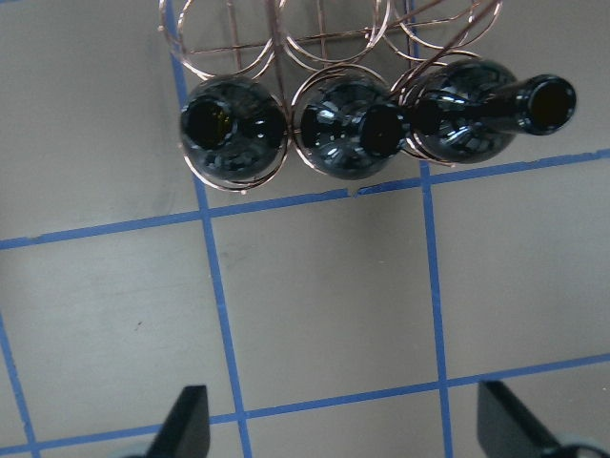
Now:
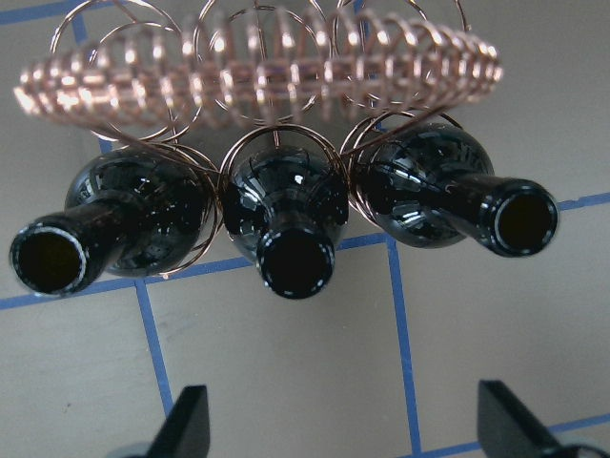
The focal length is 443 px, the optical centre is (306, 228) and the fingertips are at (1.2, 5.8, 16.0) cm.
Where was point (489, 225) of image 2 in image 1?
[524, 110]
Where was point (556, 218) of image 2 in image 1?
[575, 99]
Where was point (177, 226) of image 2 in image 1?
[267, 138]
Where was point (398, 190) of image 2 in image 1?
[446, 111]
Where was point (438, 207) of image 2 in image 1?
[480, 117]
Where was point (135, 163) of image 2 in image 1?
[233, 84]
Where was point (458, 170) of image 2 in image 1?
[495, 86]
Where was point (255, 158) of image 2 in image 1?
[325, 87]
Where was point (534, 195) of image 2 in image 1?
[557, 83]
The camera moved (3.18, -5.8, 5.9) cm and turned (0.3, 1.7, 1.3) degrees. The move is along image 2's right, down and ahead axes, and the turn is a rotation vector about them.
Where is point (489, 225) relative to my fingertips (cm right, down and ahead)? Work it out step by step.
Match in image 1: (524, 110)
Lens distortion: small
Corrected for the turn = (524, 110) rotated by (-0.3, -1.7, -1.3) degrees = (505, 109)
Disparity in y = 109 - 225 = -116 px
Pixels from centre = 109 - 228 = -119 px
Depth = (focal length * move down - pixels from centre * move ahead) / disparity = (443 * (-5.8) - (-119) * 5.9) / (-116) = (-2569.4 - (-702.1)) / (-116) = -1867.3 / (-116) = 16.1 cm
Right of the camera = (x - centre x) * depth / focal length = (489 - 306) * 16.1 / 443 = 6.7 cm
Down from the camera = (y - centre y) * depth / focal length = (225 - 228) * 16.1 / 443 = -0.1 cm
Offset = (right, down, depth) - fingertips = (6.7, -0.1, 16.1) - (1.2, 5.8, 16.0) = (5.5, -5.9, 0.1) cm
Between the fingers? no
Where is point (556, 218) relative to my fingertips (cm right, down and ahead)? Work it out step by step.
Match in image 1: (575, 99)
Lens distortion: small
Corrected for the turn = (575, 99) rotated by (-0.3, -1.7, -1.3) degrees = (554, 98)
Disparity in y = 98 - 218 = -120 px
Pixels from centre = 98 - 228 = -130 px
Depth = (focal length * move down - pixels from centre * move ahead) / disparity = (443 * (-5.8) - (-130) * 5.9) / (-120) = (-2569.4 - (-767)) / (-120) = -1802.4 / (-120) = 15.0 cm
Right of the camera = (x - centre x) * depth / focal length = (556 - 306) * 15.0 / 443 = 8.5 cm
Down from the camera = (y - centre y) * depth / focal length = (218 - 228) * 15.0 / 443 = -0.3 cm
Offset = (right, down, depth) - fingertips = (8.5, -0.3, 15.0) - (1.2, 5.8, 16.0) = (7.3, -6.1, -1.0) cm
Between the fingers? no
